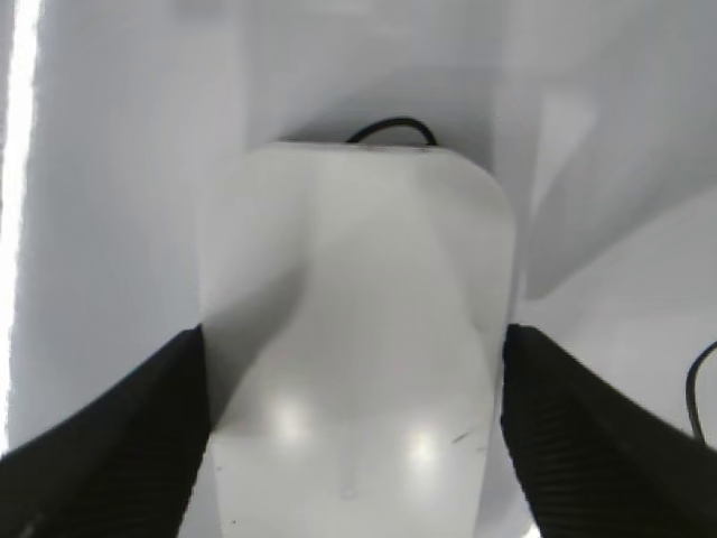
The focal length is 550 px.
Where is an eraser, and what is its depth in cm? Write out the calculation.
Location: (359, 335)
Edges: (205, 340), (502, 340)
Size in pixels = 502 - 205 = 297 px
Actual size ~ 6.0 cm
Depth = focal length * actual size / size in pixels = 550 * 6.0 / 297 = 11.1 cm
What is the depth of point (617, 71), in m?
0.123
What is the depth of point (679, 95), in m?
0.124
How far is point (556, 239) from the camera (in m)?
0.140
